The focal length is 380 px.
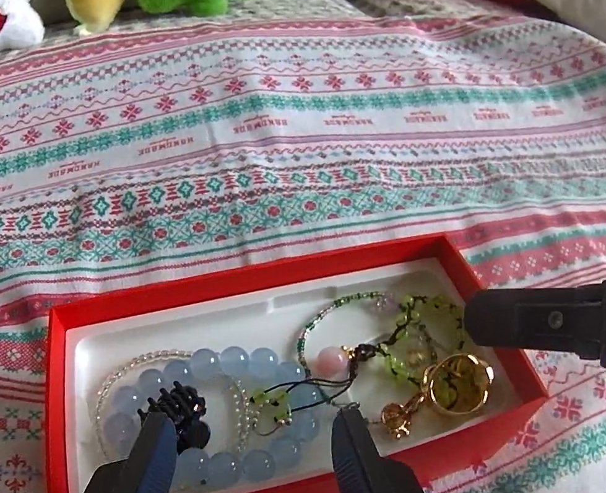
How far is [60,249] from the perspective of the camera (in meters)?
0.240

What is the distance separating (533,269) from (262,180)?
182mm

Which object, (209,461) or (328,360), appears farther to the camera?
(328,360)

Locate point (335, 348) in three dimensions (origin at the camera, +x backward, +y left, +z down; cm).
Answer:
(-17.6, -1.3, 4.0)

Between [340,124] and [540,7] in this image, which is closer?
[340,124]

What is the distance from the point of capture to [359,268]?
20.6cm

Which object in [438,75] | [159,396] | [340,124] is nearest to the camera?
[159,396]

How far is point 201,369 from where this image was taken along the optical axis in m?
0.165

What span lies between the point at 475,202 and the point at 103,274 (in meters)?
0.244

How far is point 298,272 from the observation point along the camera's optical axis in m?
0.196

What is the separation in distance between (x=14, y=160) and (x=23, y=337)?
18.0 cm

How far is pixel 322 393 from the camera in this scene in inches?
6.49

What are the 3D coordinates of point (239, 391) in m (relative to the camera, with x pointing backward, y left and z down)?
(-0.167, 0.024, 0.055)

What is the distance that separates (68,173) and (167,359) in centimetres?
20.6

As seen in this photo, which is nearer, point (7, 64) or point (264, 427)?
point (264, 427)

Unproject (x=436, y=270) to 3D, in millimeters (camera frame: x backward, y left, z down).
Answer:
(-210, -63, 10)

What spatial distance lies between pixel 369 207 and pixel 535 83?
0.950ft

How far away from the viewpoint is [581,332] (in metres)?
0.110

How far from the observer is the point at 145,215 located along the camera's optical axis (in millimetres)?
261

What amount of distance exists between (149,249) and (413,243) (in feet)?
0.472

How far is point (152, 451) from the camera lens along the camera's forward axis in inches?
3.50

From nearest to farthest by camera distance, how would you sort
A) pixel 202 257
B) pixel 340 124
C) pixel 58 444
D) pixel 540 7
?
1. pixel 58 444
2. pixel 202 257
3. pixel 340 124
4. pixel 540 7

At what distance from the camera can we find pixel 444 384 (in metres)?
0.168
